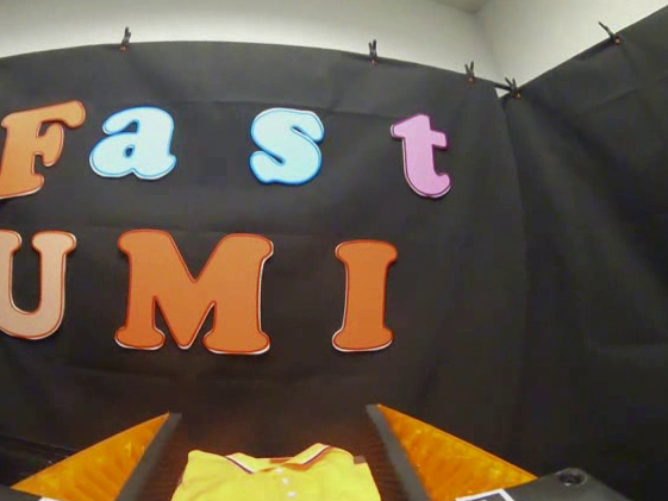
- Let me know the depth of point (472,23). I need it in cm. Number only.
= 177.6
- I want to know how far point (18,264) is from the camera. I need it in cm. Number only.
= 77.1
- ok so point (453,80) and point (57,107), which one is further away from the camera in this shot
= point (453,80)
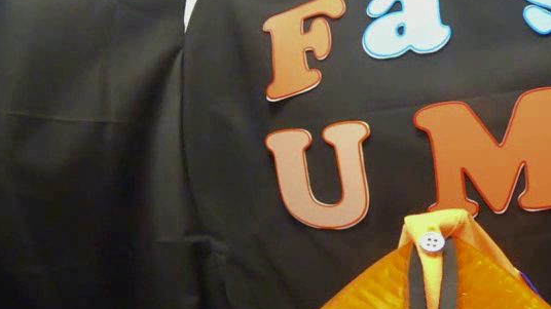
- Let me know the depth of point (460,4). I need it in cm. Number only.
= 38.4
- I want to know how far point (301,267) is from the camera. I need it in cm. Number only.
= 53.9
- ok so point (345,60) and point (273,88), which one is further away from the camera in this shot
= point (273,88)
